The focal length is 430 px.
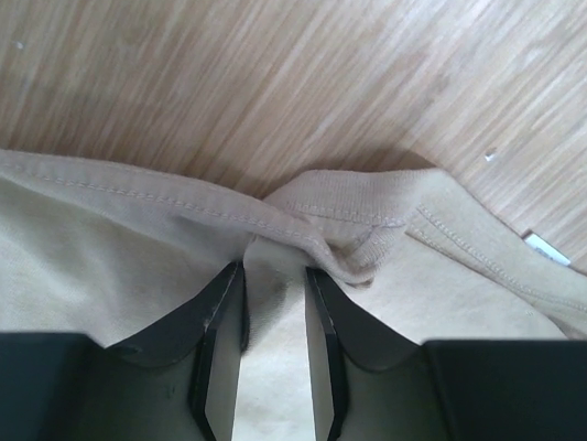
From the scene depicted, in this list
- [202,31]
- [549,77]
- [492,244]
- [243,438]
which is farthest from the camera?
[243,438]

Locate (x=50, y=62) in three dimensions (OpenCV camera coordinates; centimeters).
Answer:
(-6.8, -4.4, 11.8)

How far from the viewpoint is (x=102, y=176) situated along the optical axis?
0.435ft

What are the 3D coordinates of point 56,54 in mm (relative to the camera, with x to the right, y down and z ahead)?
(-66, -46, 117)

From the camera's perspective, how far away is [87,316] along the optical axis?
0.169 m

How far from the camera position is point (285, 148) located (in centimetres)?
14.2

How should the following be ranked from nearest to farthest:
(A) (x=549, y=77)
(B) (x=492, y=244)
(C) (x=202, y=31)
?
1. (C) (x=202, y=31)
2. (A) (x=549, y=77)
3. (B) (x=492, y=244)

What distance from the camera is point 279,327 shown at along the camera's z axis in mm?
181

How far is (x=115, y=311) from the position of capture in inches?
6.64

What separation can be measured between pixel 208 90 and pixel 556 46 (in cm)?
10.7

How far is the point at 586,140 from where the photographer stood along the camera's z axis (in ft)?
0.507

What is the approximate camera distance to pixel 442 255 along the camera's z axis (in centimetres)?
18.1

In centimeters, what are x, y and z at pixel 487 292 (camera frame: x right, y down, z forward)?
(8.8, 3.3, 19.7)

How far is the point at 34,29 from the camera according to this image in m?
0.113

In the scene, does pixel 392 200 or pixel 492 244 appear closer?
pixel 392 200

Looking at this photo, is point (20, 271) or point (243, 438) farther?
point (243, 438)

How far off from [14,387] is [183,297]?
14.0 centimetres

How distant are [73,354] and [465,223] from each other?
15.8 cm

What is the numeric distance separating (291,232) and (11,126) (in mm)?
92

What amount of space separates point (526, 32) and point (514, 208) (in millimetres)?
66

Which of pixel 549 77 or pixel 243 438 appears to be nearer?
pixel 549 77

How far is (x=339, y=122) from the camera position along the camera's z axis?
0.139 m

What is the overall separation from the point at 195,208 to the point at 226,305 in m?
0.046
